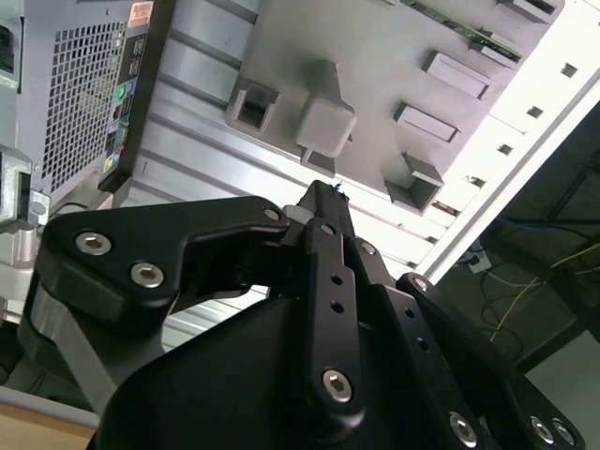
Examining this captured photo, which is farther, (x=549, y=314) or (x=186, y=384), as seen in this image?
(x=549, y=314)

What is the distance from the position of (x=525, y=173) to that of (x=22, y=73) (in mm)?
409

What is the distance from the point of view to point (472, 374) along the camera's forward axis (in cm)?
9.5

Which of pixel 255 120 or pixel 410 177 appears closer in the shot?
pixel 255 120

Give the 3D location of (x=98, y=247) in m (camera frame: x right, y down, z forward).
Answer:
(-0.039, 0.005, 0.072)

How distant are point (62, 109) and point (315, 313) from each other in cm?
22.3

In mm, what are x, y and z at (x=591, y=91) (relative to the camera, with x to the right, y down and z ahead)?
(259, -116, 325)

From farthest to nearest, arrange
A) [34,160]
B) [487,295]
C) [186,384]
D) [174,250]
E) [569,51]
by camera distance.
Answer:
[487,295] > [569,51] > [34,160] > [174,250] > [186,384]

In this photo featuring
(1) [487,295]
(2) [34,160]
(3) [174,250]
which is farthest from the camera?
(1) [487,295]

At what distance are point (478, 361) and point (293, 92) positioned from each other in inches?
11.20

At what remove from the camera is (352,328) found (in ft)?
0.263

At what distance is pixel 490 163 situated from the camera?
1.197 feet

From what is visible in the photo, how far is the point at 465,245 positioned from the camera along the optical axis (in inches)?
16.42

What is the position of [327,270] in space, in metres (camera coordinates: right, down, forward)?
(0.008, 0.012, 0.097)

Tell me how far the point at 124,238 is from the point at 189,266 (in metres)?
0.020

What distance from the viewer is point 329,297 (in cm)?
8.6

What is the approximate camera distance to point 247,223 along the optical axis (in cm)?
10.3

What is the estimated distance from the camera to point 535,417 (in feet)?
0.266

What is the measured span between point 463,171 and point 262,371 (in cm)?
35.7

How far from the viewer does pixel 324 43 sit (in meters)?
0.308

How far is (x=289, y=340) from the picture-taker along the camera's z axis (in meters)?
0.078

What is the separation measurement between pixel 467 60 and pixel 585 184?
3.936ft

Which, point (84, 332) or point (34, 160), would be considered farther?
point (34, 160)
